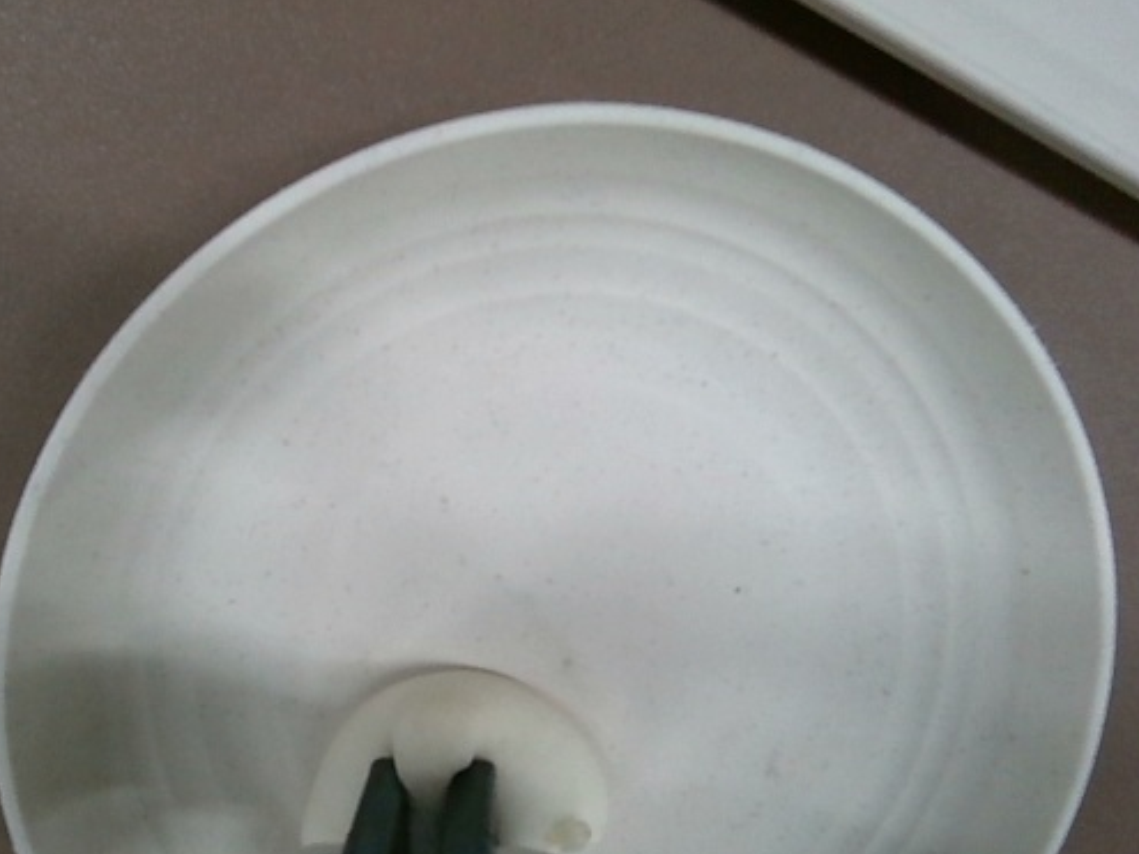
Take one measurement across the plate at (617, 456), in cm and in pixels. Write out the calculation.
Real size ≈ 19.0 cm
Opposite edges: (34, 472), (1113, 609)
Size in the image = sqrt((1113 - 34)^2 + (609 - 472)^2) = 1088 px
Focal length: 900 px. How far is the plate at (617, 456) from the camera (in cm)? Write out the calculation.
Distance from the camera = focal length * real size / size in the image = 900 * 19.0 / 1088 = 15.7 cm
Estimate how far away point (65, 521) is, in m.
0.141
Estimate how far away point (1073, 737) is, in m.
0.167
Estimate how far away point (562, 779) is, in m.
0.165
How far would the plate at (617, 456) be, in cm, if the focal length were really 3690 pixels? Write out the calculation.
Distance from the camera = focal length * real size / size in the image = 3690 * 19.0 / 1088 = 64.4 cm
